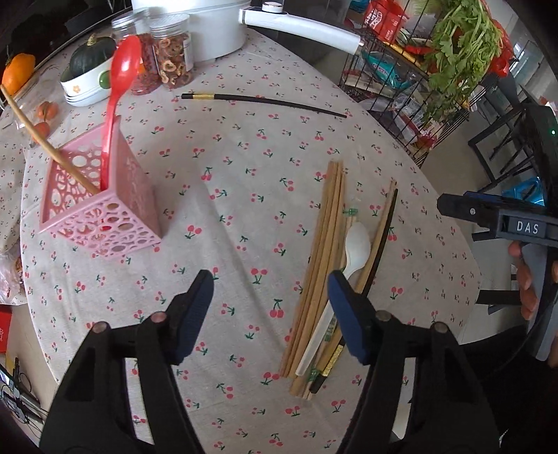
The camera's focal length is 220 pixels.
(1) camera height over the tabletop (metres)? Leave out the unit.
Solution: 0.193
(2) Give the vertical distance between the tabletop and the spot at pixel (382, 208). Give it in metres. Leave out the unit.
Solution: 0.000
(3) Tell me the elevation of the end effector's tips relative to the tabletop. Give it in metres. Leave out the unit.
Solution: 0.060
